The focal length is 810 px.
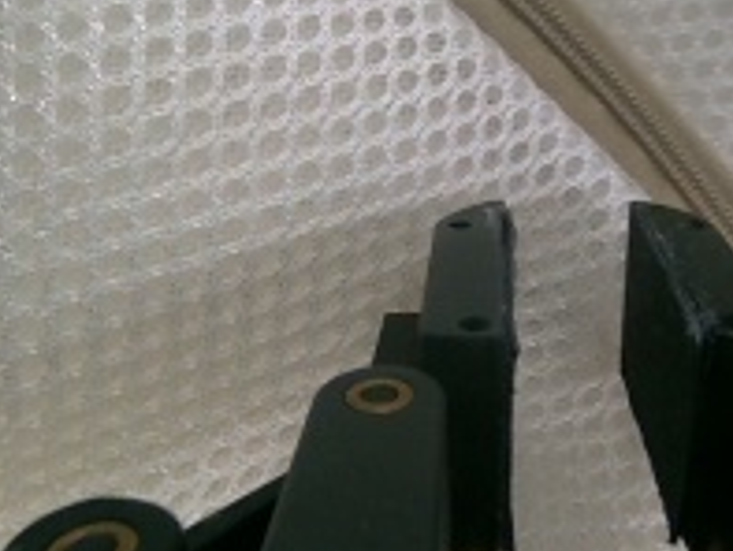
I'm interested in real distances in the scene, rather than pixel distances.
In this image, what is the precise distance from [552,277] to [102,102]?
71mm

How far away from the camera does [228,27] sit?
0.116 meters

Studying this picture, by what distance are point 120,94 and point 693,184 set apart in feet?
0.311

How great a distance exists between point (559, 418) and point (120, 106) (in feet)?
0.251

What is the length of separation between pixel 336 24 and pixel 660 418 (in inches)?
2.90

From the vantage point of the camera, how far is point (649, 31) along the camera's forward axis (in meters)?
0.134

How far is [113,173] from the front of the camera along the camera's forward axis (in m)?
0.113

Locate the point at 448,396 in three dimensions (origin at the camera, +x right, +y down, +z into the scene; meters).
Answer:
(0.008, 0.012, 0.078)

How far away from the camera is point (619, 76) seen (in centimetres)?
13.5

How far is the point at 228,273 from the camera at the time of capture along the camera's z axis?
0.119 metres

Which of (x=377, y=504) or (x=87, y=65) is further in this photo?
(x=87, y=65)

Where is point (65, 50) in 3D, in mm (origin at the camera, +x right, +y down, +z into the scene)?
(-38, -29, 109)

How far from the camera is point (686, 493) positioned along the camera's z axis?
3.09 inches

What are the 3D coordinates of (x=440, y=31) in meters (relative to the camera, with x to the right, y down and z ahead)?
(0.012, -0.038, 0.126)

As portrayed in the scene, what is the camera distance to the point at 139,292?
4.51 inches

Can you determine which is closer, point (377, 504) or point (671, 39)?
point (377, 504)

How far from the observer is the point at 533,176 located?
0.131 m

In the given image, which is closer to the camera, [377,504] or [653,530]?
[377,504]

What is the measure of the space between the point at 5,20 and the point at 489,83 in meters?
0.068

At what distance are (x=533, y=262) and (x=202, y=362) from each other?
5.3 cm

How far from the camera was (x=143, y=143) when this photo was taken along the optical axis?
0.114 m
